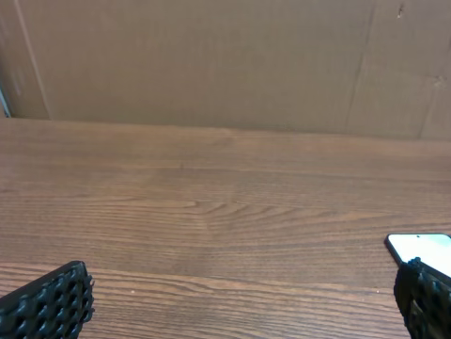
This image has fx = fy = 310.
> How far away along the pointing direction is the phone at 434,248 from the gripper fingertips? Use mm. Roughly is fine.
188 mm.
> Lateral shift needed to align the end effector with the phone at 434,248? Use mm. Roughly is fine.
Right 214 mm.
